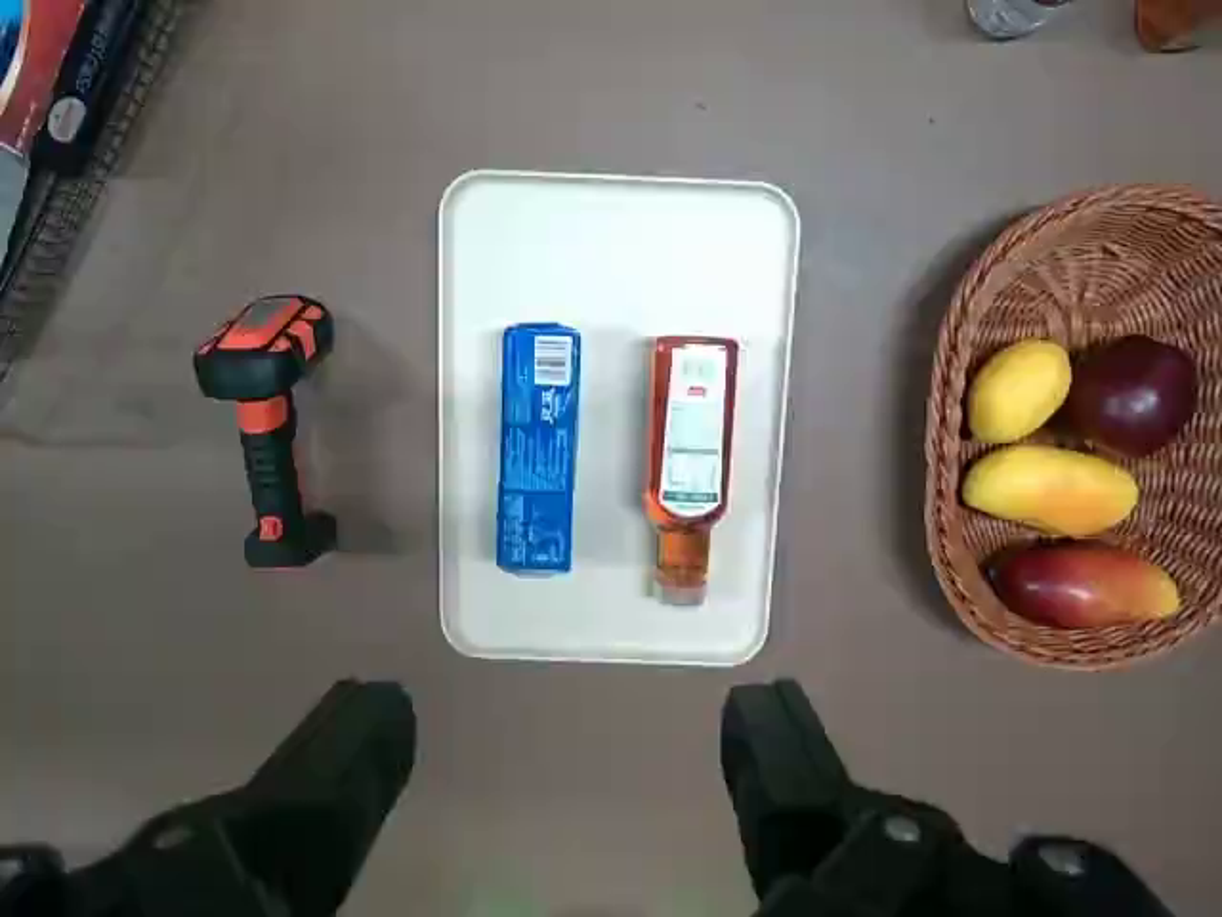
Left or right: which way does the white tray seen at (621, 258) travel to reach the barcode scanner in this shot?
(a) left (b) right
a
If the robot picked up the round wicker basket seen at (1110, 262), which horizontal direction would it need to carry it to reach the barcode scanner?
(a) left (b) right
a
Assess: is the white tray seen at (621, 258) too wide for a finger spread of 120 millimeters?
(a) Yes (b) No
a
